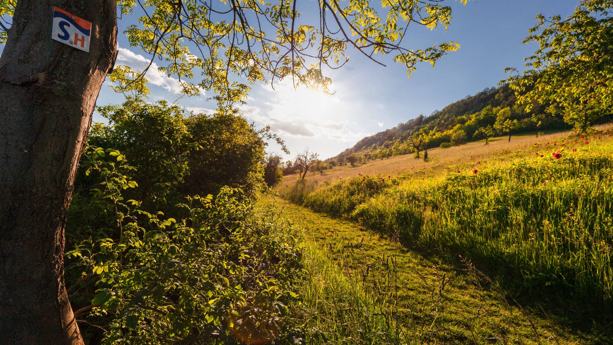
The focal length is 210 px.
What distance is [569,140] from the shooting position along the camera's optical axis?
12344mm

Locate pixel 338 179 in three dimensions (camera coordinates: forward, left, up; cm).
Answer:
(1505, -231, -51)

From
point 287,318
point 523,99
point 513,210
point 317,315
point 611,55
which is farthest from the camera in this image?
point 523,99

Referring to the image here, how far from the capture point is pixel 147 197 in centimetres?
394

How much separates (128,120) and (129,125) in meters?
0.11

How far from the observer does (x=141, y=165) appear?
4008 mm

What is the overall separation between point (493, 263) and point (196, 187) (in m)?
7.43

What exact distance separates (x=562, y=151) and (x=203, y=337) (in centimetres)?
1270

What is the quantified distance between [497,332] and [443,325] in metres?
0.64

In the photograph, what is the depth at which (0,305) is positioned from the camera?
102 cm

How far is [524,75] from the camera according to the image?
837cm

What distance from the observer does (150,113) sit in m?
4.19

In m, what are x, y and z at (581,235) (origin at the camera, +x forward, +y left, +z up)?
(3.61, -4.69, -1.08)

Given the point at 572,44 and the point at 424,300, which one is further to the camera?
the point at 572,44

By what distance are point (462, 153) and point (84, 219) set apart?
25528mm

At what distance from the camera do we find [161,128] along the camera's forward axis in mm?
4180

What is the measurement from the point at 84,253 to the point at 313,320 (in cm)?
329

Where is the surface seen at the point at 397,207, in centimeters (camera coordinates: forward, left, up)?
(733, -316, -121)

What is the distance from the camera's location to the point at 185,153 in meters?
4.66

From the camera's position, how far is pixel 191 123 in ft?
21.3

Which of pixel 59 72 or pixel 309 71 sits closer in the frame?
pixel 59 72

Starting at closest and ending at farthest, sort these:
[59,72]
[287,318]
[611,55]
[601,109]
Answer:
[59,72], [287,318], [611,55], [601,109]
